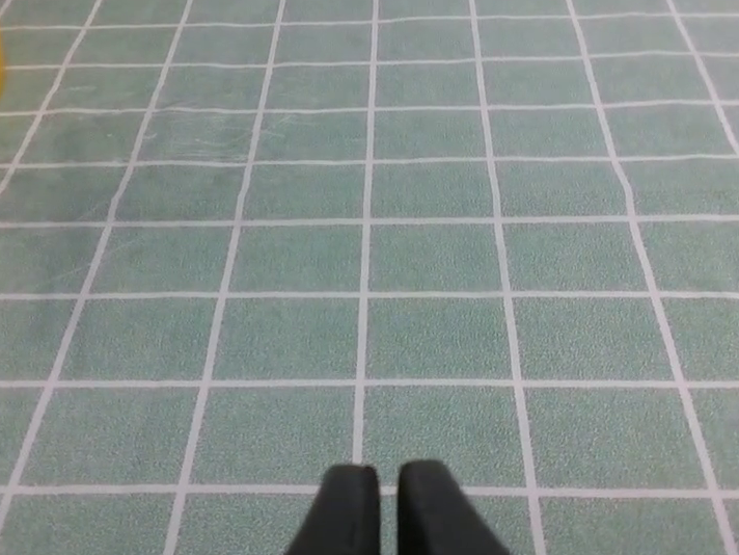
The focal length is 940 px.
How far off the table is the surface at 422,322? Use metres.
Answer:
~0.000 metres
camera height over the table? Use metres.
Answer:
~0.220 metres
